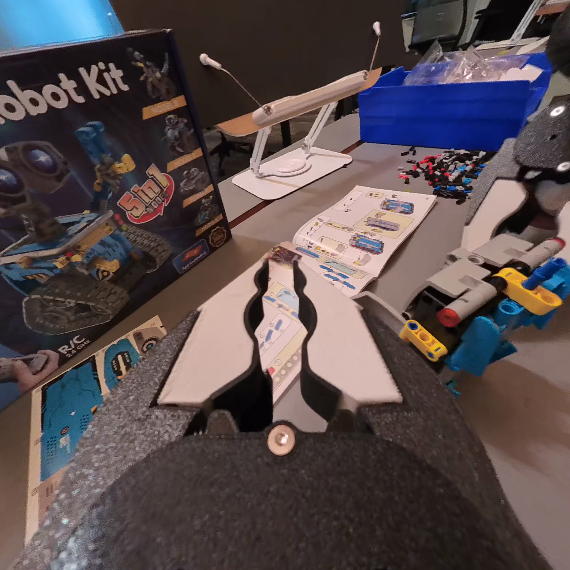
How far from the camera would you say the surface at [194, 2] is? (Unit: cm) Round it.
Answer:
Roughly 27 cm.
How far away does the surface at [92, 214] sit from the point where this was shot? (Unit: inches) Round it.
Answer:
Roughly 9 in.
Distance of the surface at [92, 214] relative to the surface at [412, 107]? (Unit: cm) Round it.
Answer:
Roughly 55 cm.
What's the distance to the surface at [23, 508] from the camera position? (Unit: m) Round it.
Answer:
Roughly 0.17 m.
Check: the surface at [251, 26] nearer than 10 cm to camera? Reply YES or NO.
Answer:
NO.
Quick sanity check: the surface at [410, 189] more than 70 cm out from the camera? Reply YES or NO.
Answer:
NO.
